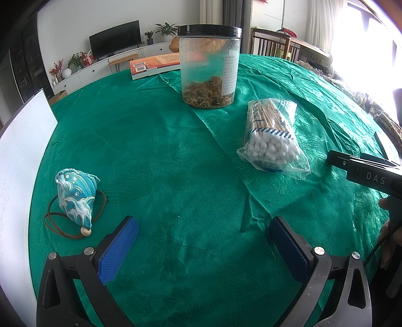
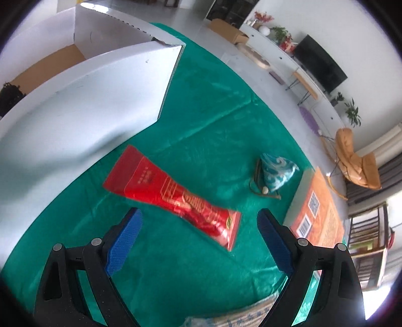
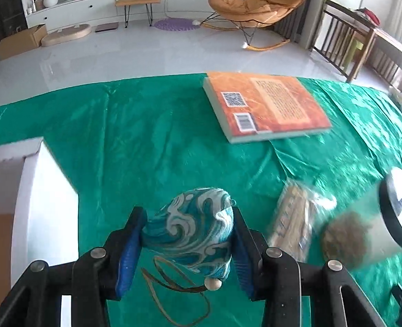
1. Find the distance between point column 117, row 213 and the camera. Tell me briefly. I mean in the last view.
20.9cm from the camera.
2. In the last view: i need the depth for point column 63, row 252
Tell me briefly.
Point column 63, row 252 sits about 14.3cm away.
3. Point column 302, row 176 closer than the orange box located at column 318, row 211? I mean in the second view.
no
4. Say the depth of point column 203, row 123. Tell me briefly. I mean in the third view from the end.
Roughly 18.6cm.
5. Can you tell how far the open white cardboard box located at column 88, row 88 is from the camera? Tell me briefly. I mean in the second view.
Estimated at 6.1cm.
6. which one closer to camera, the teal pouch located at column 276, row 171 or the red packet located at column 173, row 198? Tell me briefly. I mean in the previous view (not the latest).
That's the red packet.
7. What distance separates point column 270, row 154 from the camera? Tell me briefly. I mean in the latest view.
It's about 28.2cm away.
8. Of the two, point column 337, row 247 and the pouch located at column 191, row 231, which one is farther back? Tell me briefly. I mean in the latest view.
I'd go with point column 337, row 247.
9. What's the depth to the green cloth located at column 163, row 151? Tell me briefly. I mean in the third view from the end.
Roughly 15.9cm.
